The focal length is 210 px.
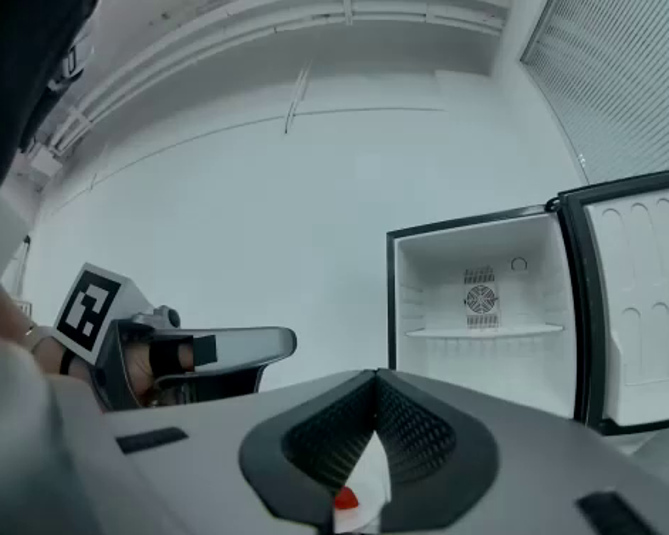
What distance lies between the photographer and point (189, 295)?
3.313 ft

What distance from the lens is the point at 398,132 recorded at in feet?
3.208

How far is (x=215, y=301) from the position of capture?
0.969m

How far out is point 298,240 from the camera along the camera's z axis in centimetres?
94.7

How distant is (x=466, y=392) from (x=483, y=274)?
601mm

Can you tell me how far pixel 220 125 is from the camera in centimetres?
128.5

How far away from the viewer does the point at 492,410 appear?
5.3 cm

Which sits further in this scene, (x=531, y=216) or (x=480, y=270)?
(x=480, y=270)

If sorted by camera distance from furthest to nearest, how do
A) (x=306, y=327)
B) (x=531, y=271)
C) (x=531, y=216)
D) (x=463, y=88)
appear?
1. (x=463, y=88)
2. (x=306, y=327)
3. (x=531, y=271)
4. (x=531, y=216)

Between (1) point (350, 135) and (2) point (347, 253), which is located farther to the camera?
(1) point (350, 135)

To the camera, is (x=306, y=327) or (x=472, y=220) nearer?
(x=472, y=220)

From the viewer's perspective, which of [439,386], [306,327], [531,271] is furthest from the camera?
[306,327]

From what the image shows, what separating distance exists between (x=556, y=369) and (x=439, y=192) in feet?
2.636

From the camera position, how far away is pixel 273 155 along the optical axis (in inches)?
43.35

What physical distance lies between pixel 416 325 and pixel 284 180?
0.903 m

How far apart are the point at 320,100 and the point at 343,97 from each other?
143mm

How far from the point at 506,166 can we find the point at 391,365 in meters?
1.071

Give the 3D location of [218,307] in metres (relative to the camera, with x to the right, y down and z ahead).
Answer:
(-0.539, 0.179, 0.959)

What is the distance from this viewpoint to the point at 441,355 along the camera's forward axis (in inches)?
22.39

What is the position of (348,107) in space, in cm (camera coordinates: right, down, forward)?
(4.7, -94.2, 109.4)

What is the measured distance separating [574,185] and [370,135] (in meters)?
0.999

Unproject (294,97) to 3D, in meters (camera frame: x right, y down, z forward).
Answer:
(-0.303, -1.097, 1.203)

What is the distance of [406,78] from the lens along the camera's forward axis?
1091 millimetres
